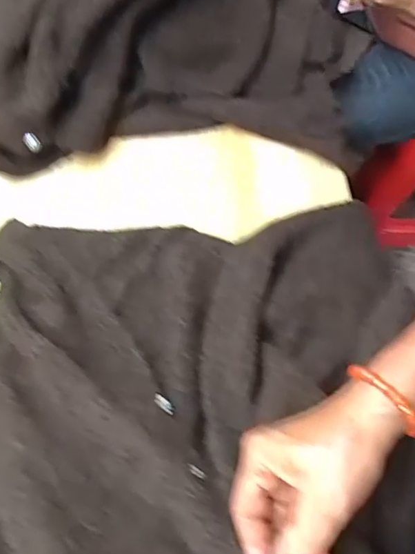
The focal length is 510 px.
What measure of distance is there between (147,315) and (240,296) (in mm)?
103

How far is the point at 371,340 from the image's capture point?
0.527 m

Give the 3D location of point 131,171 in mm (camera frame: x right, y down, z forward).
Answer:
(-103, -142, 662)

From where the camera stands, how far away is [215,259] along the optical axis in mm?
556

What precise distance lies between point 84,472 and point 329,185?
0.437 meters

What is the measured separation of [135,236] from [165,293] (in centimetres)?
7.3

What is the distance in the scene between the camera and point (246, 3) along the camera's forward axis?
0.605 metres

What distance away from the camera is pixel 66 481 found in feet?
1.245

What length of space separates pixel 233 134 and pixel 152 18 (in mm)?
171

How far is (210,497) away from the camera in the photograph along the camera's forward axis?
0.393 meters

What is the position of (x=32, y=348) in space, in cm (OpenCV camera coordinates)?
(-15.6, 6.2, 44.8)

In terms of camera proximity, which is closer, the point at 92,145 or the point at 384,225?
the point at 92,145

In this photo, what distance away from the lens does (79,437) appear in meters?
0.412

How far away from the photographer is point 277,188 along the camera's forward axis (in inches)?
26.38

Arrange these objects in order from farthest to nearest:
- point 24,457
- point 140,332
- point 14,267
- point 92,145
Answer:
point 92,145 > point 140,332 > point 14,267 > point 24,457

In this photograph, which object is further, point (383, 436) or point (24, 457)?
point (24, 457)

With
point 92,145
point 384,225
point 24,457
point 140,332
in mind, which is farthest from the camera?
point 384,225

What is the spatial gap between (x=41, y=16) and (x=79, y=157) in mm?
172

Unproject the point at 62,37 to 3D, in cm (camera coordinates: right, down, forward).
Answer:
(-16.1, -26.6, 52.5)

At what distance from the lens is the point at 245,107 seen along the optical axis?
62.1cm

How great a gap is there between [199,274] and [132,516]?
0.798 feet

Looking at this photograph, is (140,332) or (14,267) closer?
(14,267)

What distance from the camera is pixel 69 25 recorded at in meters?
0.519
